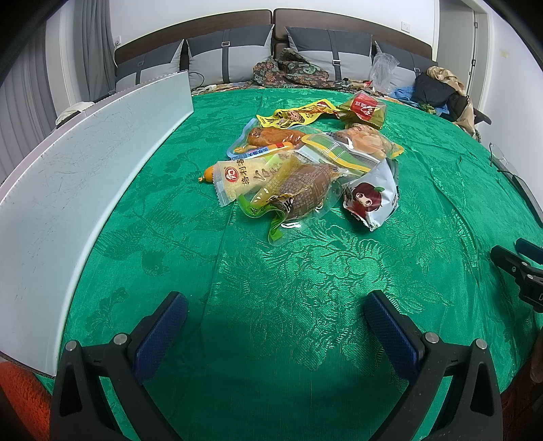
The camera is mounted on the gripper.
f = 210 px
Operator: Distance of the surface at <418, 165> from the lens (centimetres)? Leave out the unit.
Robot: 21.9
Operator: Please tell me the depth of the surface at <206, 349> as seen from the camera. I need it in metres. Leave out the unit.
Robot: 0.094
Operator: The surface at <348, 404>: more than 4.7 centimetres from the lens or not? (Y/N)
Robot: Y
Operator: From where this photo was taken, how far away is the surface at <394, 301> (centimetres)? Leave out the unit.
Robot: 10.9
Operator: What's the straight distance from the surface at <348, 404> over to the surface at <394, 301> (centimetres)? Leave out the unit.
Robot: 6.8
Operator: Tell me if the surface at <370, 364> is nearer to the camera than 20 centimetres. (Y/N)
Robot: Y
